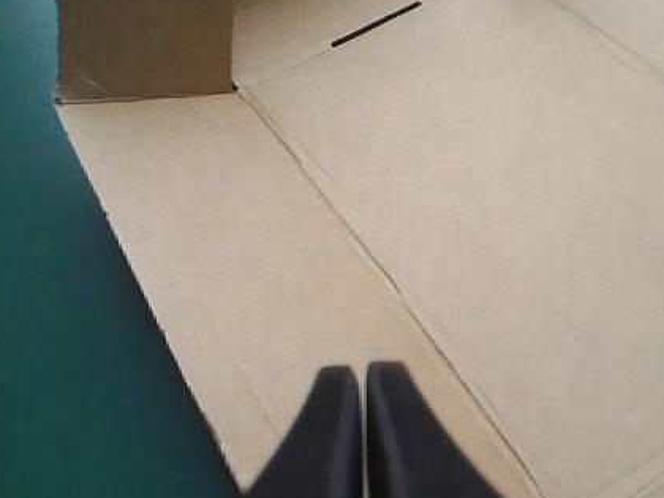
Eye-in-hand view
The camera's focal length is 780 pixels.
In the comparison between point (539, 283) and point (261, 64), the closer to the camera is point (539, 283).
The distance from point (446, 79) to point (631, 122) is 9.7 centimetres.
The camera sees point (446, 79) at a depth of 41.3 centimetres.
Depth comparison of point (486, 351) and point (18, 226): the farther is point (18, 226).
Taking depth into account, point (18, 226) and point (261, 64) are 15.8 centimetres apart.
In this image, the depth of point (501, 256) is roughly 34.2 centimetres.
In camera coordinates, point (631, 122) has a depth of 37.4 centimetres.
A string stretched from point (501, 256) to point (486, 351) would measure 4.7 centimetres.
